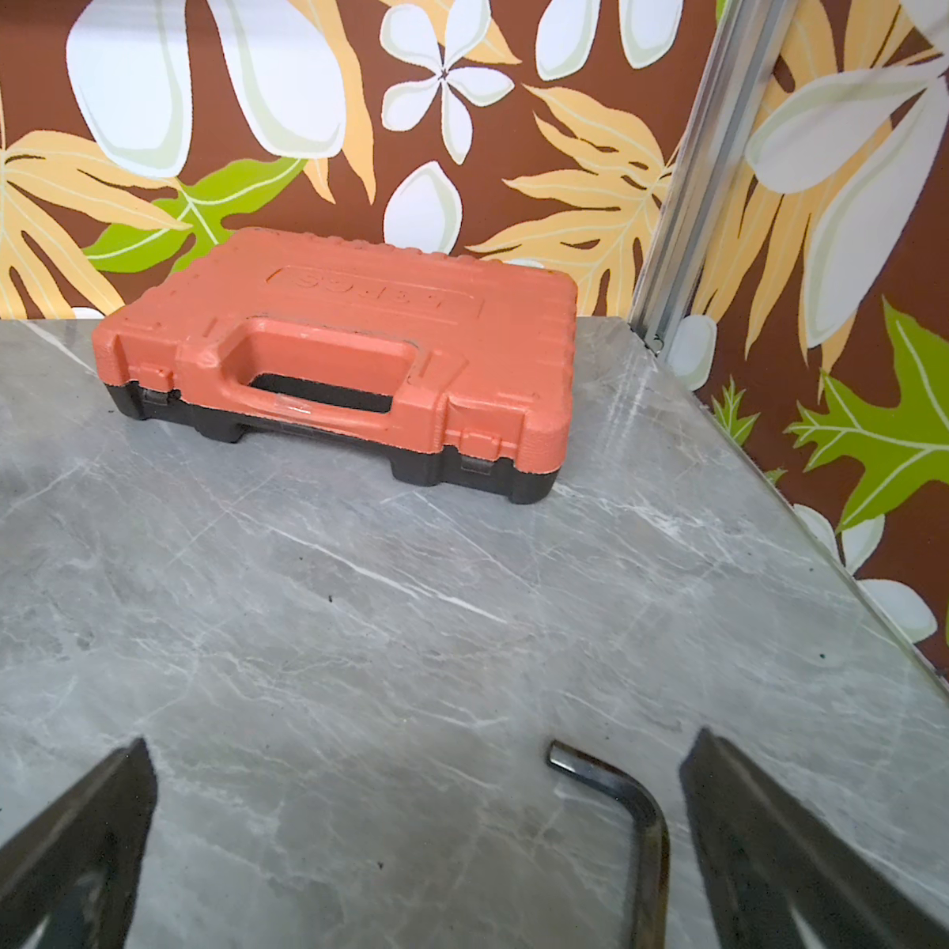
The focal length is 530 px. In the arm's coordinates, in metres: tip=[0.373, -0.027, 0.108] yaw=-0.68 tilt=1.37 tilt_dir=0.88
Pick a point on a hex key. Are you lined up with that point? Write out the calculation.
Hex key: pixel (639, 813)
Going straight down, the gripper lands at: (393, 940)
Offset right in the picture ≈ 0.082 m
Offset up in the picture ≈ 0.033 m
Picture right, in the arm's axes = (cos(yaw), sin(yaw)) = (cos(-0.68), sin(-0.68)) = (0.778, -0.629)
Picture up, in the arm's axes = (-sin(yaw), cos(yaw)) = (0.629, 0.778)
Move = offset right · picture right + offset up · picture up = 0.082 · (0.778, -0.629) + 0.033 · (0.629, 0.778) = (0.085, -0.026) m
Target = tip + move = (0.373, -0.027) + (0.085, -0.026) = (0.458, -0.053) m
Distance to move = √(0.085² + (-0.026)²) = 0.089 m
Lined up (within 0.02 m)? 0.089 ≥ 0.02, so no
